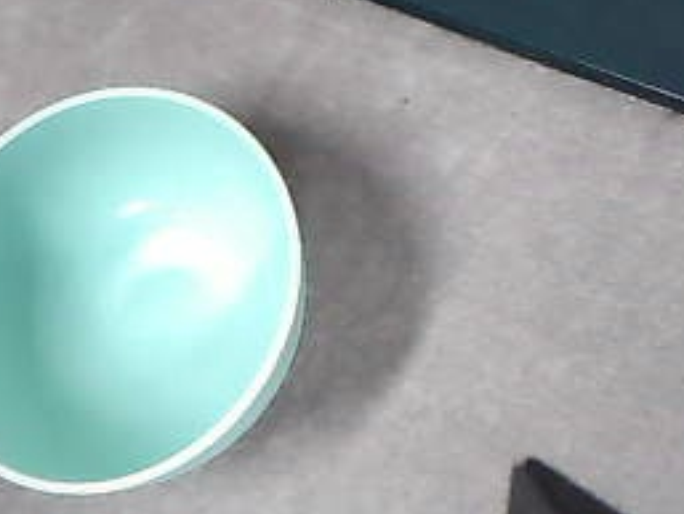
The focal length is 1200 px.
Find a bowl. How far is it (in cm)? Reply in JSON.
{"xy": [107, 291], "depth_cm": 39.7}
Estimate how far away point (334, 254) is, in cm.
37.6
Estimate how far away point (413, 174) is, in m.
0.376
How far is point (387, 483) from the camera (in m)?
0.345
